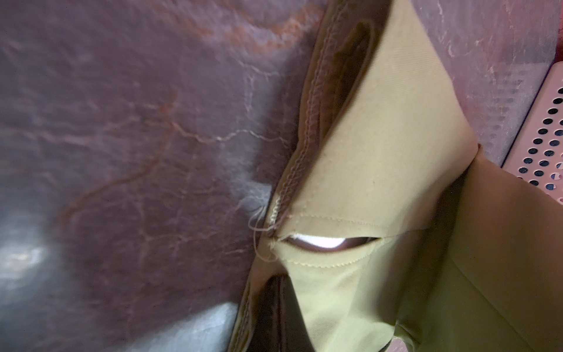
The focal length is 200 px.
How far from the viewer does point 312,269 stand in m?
0.098

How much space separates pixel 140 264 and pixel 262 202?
45 mm

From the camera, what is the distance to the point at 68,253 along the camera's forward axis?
5.2 centimetres

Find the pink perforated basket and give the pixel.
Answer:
(545,137)

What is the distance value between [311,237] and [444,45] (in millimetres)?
141

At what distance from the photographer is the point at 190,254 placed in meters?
0.071

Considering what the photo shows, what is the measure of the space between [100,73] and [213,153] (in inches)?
1.27

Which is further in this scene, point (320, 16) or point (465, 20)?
point (465, 20)

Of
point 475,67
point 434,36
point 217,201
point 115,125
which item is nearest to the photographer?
point 115,125

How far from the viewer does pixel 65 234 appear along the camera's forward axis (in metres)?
0.051

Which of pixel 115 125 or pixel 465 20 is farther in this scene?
pixel 465 20

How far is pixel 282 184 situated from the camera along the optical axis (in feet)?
0.271

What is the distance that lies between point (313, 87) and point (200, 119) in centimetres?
4.4

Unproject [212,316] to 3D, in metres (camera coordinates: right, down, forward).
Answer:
(-0.029, 0.057, 0.085)

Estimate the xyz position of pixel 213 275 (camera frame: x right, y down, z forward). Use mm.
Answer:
(-27, 38, 79)

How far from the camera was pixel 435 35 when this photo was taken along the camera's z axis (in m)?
0.116

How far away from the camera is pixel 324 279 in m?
0.106

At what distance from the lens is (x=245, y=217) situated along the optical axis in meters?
0.080
